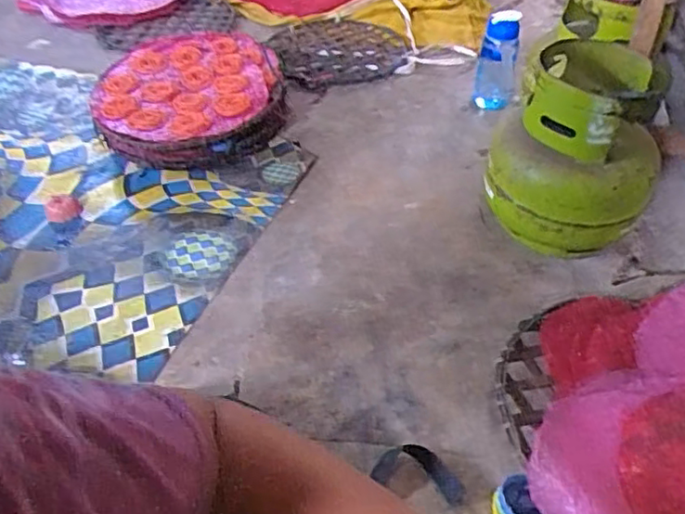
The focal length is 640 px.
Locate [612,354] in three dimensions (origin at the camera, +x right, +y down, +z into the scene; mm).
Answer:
(370, 134, 872)

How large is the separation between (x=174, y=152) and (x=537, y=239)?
69.8 cm

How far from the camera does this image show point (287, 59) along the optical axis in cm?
168.1

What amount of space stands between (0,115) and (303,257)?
921 mm

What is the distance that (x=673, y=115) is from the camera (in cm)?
117.5

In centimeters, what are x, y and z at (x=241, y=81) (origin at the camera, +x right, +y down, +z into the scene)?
(-21.1, -36.8, 133.0)

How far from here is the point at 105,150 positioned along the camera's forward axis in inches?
53.77

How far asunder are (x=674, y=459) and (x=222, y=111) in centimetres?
100.5

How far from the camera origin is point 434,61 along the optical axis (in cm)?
158.6

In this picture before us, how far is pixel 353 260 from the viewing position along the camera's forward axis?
1057mm

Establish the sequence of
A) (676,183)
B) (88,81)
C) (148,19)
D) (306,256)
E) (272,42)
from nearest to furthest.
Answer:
(306,256)
(676,183)
(88,81)
(272,42)
(148,19)

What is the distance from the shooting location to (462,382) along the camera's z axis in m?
0.865

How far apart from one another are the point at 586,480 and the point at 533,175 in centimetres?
45.2

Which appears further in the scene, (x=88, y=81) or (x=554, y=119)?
(x=88, y=81)

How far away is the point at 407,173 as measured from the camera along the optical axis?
1264 millimetres

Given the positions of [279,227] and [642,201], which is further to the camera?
[279,227]

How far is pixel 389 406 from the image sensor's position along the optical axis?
843 mm

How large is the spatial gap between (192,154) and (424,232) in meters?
0.485

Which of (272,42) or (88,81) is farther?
(272,42)

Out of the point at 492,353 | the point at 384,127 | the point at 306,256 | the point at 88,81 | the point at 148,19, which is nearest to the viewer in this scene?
the point at 492,353

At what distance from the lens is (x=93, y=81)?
157.6 cm

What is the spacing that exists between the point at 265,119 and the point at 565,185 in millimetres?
589

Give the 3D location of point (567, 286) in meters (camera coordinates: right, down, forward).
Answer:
(0.355, 0.046, 1.003)
